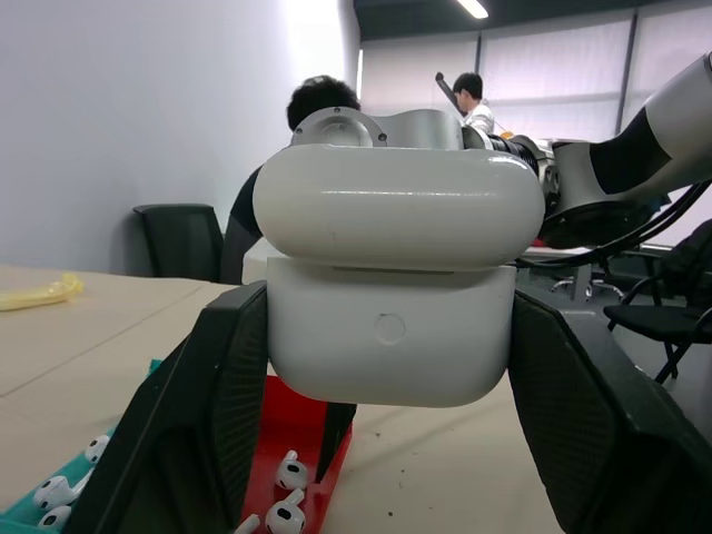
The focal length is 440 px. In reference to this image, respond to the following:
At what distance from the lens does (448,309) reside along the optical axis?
85 mm

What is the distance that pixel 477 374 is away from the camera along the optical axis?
85 mm

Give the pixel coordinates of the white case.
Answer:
(395, 289)

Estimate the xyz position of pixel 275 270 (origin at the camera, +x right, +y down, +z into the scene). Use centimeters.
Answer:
(-1.6, 0.1, 9.0)

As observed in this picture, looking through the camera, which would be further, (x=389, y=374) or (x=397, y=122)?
(x=397, y=122)

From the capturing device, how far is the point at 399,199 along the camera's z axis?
0.077 m

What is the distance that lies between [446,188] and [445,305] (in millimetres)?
23

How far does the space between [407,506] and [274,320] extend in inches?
7.02

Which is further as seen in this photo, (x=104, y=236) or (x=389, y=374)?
(x=104, y=236)

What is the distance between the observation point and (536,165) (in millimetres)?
314

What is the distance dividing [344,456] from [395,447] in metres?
0.034

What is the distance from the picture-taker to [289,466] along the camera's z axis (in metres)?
0.241

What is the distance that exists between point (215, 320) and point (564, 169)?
315mm

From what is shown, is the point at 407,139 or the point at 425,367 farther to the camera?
the point at 407,139

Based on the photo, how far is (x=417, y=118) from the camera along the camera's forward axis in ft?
0.731

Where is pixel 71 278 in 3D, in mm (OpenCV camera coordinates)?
(-387, 15, 592)

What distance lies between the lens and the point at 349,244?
0.262 ft

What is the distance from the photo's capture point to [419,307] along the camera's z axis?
8.5 cm
